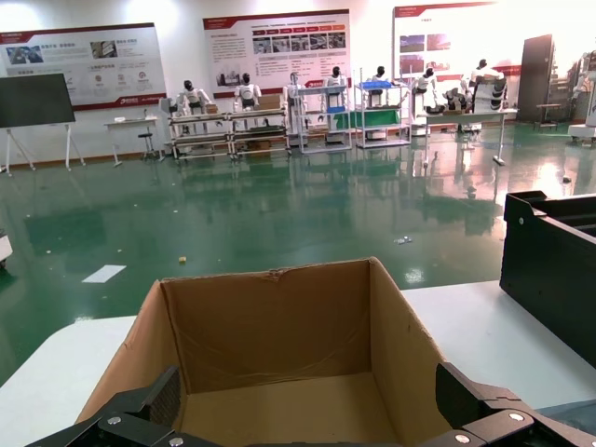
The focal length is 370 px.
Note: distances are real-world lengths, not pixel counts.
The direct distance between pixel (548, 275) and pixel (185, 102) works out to 6.94 m.
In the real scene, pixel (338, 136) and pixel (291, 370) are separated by 6.59 m, point to point.
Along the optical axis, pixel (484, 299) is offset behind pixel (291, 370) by 0.14 m.
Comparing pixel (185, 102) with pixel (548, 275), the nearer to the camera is pixel (548, 275).
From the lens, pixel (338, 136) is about 6.75 m away.
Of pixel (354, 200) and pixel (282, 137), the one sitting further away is pixel (282, 137).
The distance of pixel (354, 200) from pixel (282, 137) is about 2.82 m.
